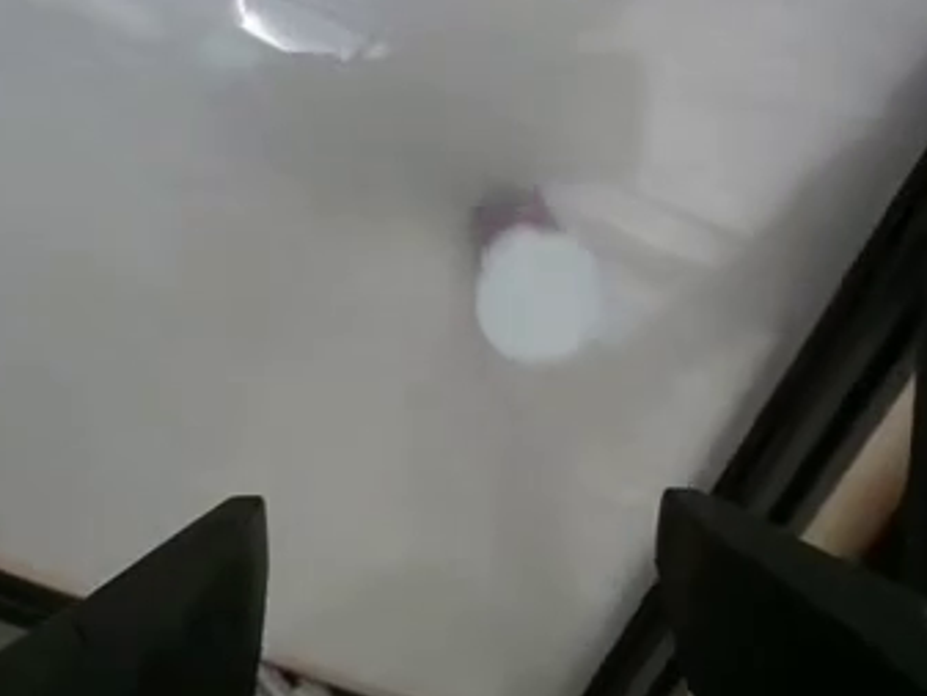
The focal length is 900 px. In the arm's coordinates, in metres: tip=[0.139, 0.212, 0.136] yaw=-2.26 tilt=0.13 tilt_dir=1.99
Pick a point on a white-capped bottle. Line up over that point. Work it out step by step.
White-capped bottle: at (540, 292)
Spot straight below the gripper: (469, 210)
Gap right in the image: about 0.013 m
Gap up in the image: about 0.002 m
Image right, in the arm's axes = (cos(yaw), sin(yaw)) = (cos(-2.26), sin(-2.26)) = (-0.636, -0.772)
Image up, in the arm's axes = (-sin(yaw), cos(yaw)) = (0.772, -0.636)
Move = gap right * image right + gap up * image up = 0.013 * (-0.636, -0.772) + 0.002 * (0.772, -0.636) = (-0.007, -0.011) m
Target = tip + move = (0.139, 0.212) + (-0.007, -0.011) = (0.132, 0.201) m
Length of the move = sqrt((-0.007)^2 + (-0.011)^2) = 0.013 m
Lined up to begin with (within 0.02 m)? 0.013 < 0.02, so yes
